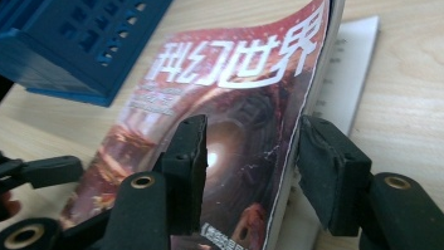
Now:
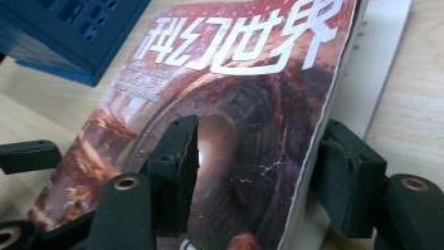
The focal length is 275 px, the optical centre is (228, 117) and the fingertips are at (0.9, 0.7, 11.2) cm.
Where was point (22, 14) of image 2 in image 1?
[48, 45]
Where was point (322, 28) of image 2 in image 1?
[308, 44]
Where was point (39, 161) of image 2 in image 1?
[65, 174]
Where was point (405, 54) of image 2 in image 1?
[377, 64]
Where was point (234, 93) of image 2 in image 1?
[241, 103]
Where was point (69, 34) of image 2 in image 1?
[88, 61]
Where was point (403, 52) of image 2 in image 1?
[375, 62]
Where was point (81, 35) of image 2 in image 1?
[97, 62]
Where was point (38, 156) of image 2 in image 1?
[64, 170]
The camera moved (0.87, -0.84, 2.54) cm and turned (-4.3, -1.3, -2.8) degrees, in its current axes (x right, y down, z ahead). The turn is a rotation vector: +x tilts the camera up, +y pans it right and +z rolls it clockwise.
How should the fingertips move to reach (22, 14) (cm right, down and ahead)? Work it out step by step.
Same point in image 1: (48, 45)
Lens distortion: small
Corrected for the turn = (48, 45) rotated by (4.3, 1.3, 2.8) degrees = (57, 15)
Shift in x = 57 − 22 = 35 px
Pixels from centre = 57 − 228 = -171 px
Depth = (focal length × move right − pixels from centre × move ahead) / shift = (275 × 0.87 − (-171) × 2.54) / 35 = (239.25 − (-434.34)) / 35 = 673.59 / 35 = 19.2 cm
Right of the camera ≈ -14.6 cm
Down from the camera ≈ -7.3 cm
Offset = (right, down, depth) − fingertips = (-14.6, -7.3, 19.2) − (0.9, 0.7, 11.2) = (-15.5, -8.0, 8.0) cm
If I closed now, would that point be between the fingertips? no
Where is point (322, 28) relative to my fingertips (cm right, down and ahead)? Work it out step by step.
Same point in image 1: (308, 44)
Lens distortion: small
Corrected for the turn = (308, 44) rotated by (4.3, 1.3, 2.8) degrees = (321, 25)
Shift in y = 25 − 28 = -3 px, too small to triangulate
Depth ≈ 12.1 cm
Right of the camera = (x − centre x) × depth / focal length = (322 − 228) × 12.1 / 275 = 4.1 cm
Down from the camera = (y − centre y) × depth / focal length = (28 − 117) × 12.1 / 275 = -3.9 cm
Offset = (right, down, depth) − fingertips = (4.1, -3.9, 12.1) − (0.9, 0.7, 11.2) = (3.2, -4.6, 0.9) cm
If I closed now, would that point be between the fingertips? no
